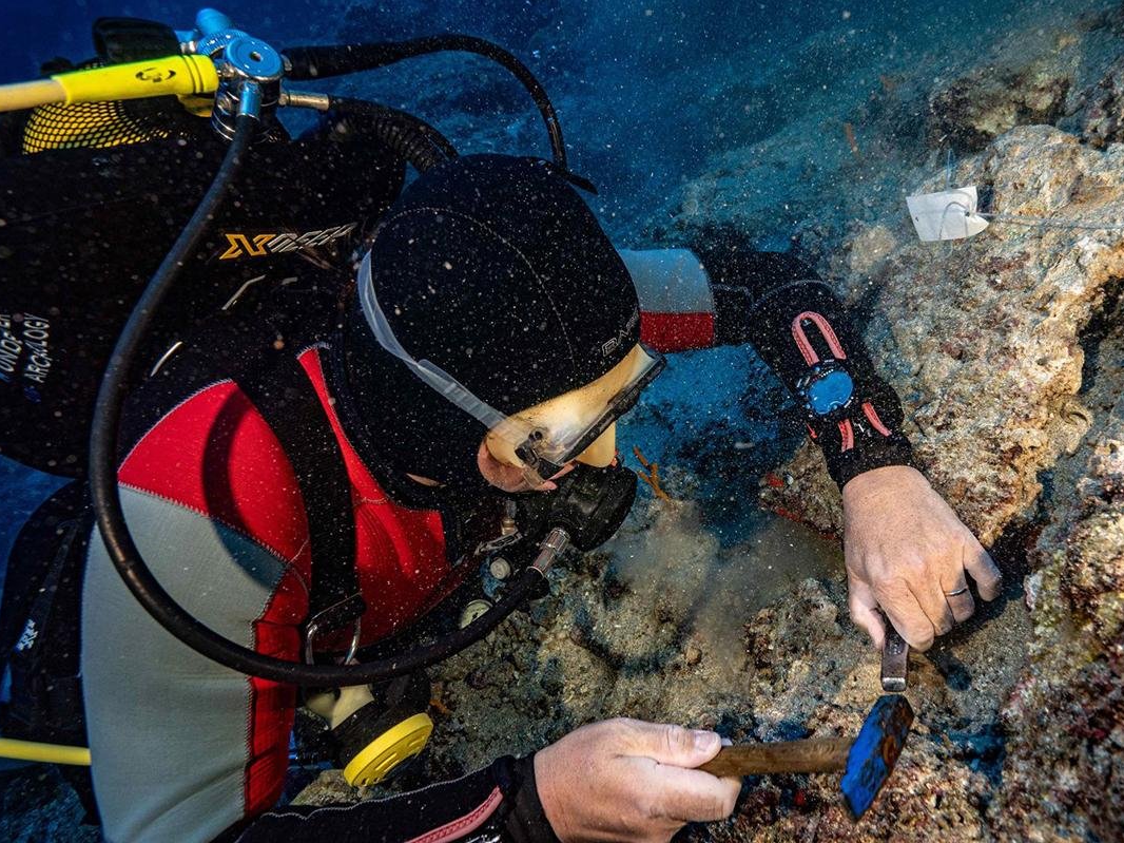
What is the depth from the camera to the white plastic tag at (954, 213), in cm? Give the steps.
Edge pixels: (908, 210), (990, 198)
Real size across the view ≈ 8.4 cm
Apparent size = sqrt((990 - 908)^2 + (210 - 198)^2) = 83 px
Focal length ≈ 750 px
Distance = focal length * real size / apparent size = 750 * 8.4 / 83 = 75.9 cm
